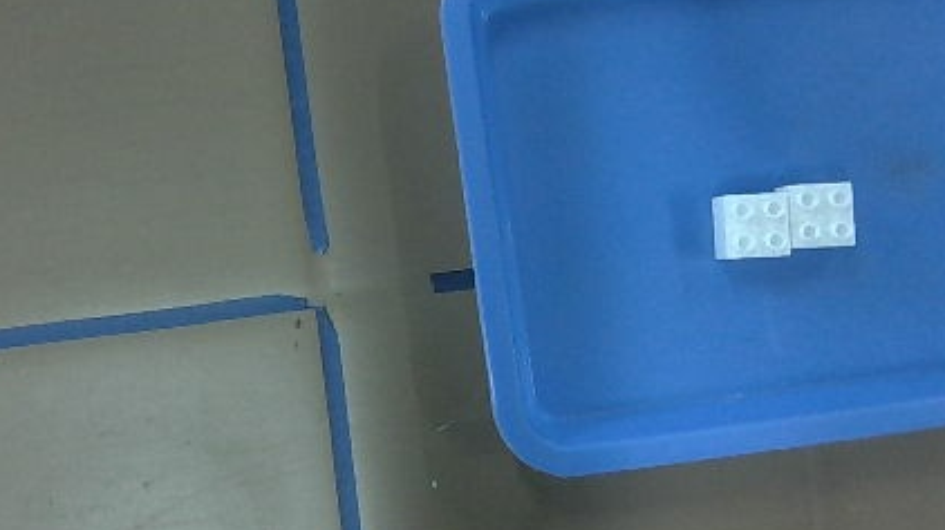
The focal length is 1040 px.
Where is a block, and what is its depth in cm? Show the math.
Pixel: (753, 222)
Opposite edges: (715, 228), (789, 223)
Size in the image = sqrt((789 - 715)**2 + (228 - 223)**2) = 74 px
Actual size ~ 3.6 cm
Depth = focal length * actual size / size in the image = 1040 * 3.6 / 74 = 50.6 cm
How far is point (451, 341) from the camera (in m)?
0.533
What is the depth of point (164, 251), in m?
0.533
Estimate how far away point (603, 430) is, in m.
0.519
